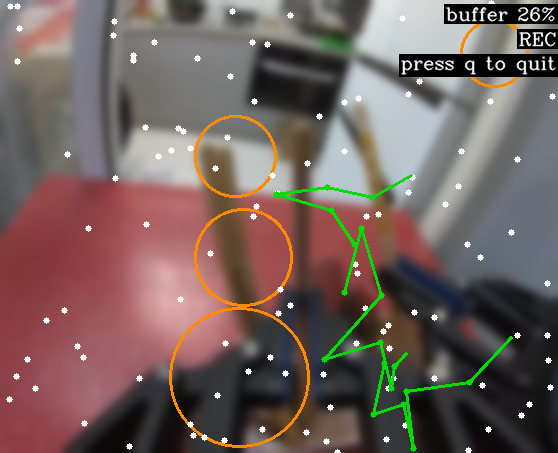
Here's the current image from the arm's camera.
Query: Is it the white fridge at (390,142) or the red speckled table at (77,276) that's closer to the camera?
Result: The red speckled table.
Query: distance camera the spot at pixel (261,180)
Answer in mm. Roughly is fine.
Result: Approx. 1543 millimetres.
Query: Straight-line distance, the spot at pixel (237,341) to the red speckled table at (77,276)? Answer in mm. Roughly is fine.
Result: Approx. 200 millimetres.
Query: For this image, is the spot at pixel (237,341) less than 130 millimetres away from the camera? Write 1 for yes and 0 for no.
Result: 0
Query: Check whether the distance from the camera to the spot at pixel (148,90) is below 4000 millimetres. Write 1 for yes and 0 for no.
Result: 1
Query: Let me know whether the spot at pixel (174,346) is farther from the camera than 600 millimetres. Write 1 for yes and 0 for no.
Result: 0
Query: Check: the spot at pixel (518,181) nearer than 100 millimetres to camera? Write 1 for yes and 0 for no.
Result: 0
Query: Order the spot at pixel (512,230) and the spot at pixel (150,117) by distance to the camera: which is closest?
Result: The spot at pixel (512,230).
